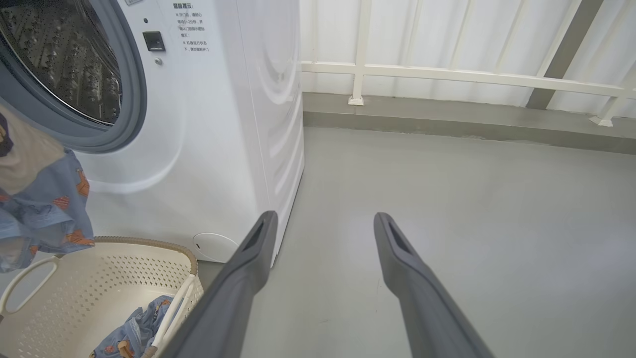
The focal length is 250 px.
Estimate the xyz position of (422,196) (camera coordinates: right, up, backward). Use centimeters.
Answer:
(29.8, -4.6, -68.6)

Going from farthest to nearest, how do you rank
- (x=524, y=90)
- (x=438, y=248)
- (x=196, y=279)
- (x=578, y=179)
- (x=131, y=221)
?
(x=524, y=90)
(x=578, y=179)
(x=438, y=248)
(x=131, y=221)
(x=196, y=279)

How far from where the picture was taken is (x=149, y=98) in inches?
12.48

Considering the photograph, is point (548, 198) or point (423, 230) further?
point (548, 198)

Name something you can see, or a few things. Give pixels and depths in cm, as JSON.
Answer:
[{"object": "white railing", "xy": [447, 74], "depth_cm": 93.5}]

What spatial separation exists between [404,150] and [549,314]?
0.58 m

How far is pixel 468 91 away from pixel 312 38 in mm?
726

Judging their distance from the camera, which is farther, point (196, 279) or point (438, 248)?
point (438, 248)

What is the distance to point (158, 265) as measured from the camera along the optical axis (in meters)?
0.46

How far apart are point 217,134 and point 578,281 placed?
29.10 inches

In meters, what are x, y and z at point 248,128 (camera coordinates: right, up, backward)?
(-0.092, 0.070, -0.328)

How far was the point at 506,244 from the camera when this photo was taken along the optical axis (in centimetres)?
55.3

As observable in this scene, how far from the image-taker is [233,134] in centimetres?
31.5

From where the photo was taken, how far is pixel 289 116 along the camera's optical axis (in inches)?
20.79

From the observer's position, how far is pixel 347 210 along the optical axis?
649 mm

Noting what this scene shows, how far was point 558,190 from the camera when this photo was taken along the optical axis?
69.5 centimetres

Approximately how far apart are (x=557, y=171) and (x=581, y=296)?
0.49m

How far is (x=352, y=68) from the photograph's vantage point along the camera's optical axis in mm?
938
